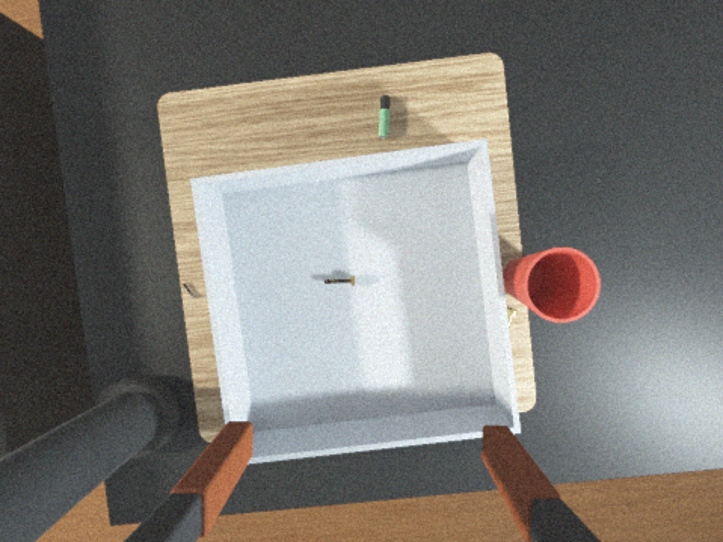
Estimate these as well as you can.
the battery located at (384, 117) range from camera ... 40.4 cm
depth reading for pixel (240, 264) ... 42.7 cm
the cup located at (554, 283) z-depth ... 38.6 cm
